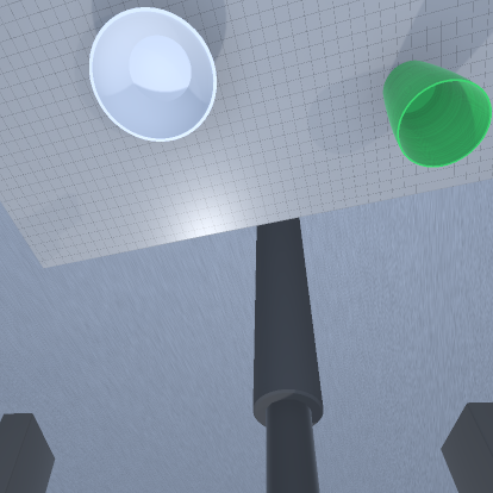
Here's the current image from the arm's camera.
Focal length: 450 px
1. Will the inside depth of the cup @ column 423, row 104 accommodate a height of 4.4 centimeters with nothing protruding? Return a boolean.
True
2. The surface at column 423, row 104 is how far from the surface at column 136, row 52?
22.6 centimeters.
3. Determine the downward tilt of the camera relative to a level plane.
55°.
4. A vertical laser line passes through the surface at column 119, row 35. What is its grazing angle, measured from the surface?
36°.
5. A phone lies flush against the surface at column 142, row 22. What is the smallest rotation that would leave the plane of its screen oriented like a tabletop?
54°.
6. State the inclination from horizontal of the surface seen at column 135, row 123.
61°.
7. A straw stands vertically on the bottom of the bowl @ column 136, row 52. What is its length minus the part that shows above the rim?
2.9 centimeters.
